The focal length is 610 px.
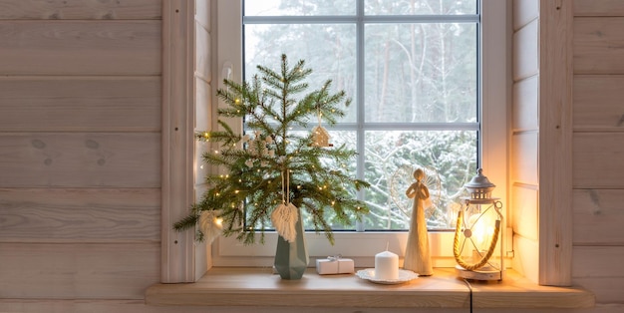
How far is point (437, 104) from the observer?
1.83 metres

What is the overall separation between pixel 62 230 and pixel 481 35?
1.30 metres

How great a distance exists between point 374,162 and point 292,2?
547mm

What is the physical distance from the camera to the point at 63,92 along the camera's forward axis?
1.62m

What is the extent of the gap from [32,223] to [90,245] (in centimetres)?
16

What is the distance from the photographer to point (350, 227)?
1.83 m

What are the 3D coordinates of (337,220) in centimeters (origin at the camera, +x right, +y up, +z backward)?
(7, -19, -179)

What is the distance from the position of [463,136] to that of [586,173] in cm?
38

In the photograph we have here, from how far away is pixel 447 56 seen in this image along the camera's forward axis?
6.00ft

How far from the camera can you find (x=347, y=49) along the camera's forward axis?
184 centimetres

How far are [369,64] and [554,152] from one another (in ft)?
1.93

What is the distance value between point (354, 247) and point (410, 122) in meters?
0.41

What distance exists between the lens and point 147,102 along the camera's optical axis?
5.31 ft

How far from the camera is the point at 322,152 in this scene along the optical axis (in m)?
1.62

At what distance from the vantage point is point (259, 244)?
181cm

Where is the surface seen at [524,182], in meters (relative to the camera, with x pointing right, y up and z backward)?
(0.59, -0.07, -1.69)

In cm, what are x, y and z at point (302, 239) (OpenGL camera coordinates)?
(-3, -22, -164)

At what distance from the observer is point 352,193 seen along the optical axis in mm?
1824
